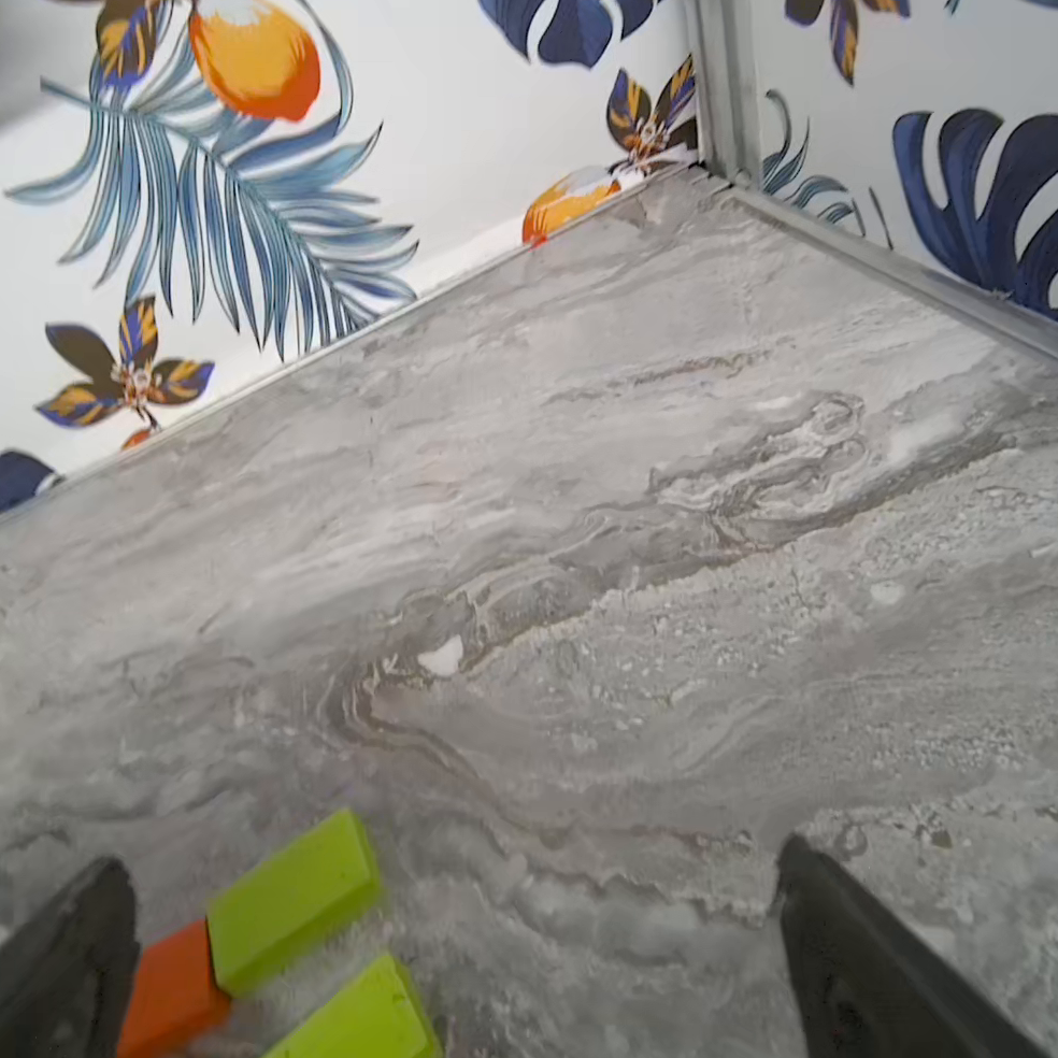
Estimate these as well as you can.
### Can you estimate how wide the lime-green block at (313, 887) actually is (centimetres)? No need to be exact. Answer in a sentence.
The lime-green block at (313, 887) has a width of 3 centimetres.

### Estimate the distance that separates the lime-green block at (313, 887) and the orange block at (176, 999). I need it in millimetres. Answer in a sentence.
The distance from the lime-green block at (313, 887) to the orange block at (176, 999) is 55 millimetres.

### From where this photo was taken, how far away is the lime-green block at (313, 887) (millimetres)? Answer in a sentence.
The lime-green block at (313, 887) is at a depth of 258 millimetres.

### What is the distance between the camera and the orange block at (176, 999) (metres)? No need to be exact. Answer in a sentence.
Along the camera's viewing axis, the orange block at (176, 999) is 0.25 metres out.

